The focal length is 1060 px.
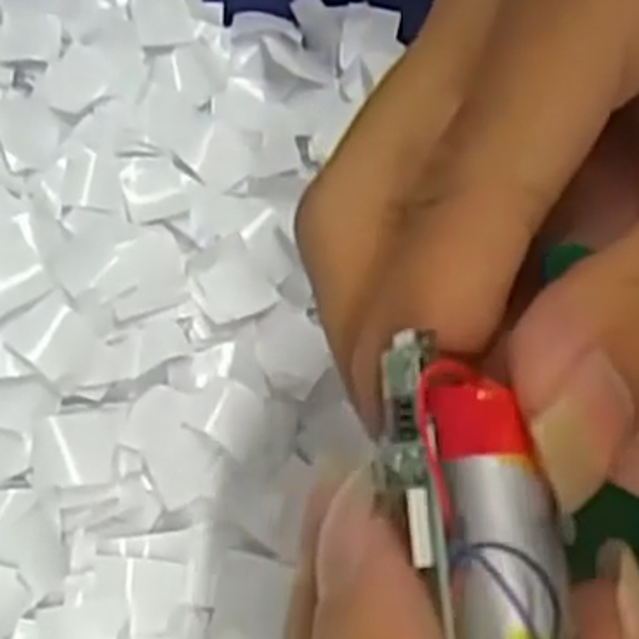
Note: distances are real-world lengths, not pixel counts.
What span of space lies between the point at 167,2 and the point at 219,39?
17 millimetres

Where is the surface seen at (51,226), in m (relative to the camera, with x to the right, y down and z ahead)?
(-0.062, -0.022, 0.241)

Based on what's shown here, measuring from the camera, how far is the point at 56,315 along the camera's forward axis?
23.0cm

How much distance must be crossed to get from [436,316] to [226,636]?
0.407ft

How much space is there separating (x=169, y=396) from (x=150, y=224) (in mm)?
42

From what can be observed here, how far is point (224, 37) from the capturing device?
27.7 centimetres

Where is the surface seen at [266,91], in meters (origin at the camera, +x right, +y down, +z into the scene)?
(-0.014, -0.060, 0.275)

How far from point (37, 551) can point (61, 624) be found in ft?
0.051

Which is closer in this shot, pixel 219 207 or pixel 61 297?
pixel 61 297

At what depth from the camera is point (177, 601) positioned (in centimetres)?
22.9

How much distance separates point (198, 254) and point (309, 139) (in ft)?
0.146

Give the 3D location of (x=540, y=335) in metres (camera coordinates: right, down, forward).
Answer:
(0.025, 0.002, 0.126)

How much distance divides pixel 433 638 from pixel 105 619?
0.429ft

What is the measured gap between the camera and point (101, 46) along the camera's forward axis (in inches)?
10.59

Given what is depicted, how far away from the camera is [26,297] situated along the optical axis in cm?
23.1

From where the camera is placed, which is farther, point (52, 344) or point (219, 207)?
point (219, 207)

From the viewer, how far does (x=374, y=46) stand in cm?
28.4

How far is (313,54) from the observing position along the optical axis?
284 millimetres

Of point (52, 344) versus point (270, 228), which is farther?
point (270, 228)

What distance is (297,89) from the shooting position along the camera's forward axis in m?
0.277

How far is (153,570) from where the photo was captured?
0.750 feet
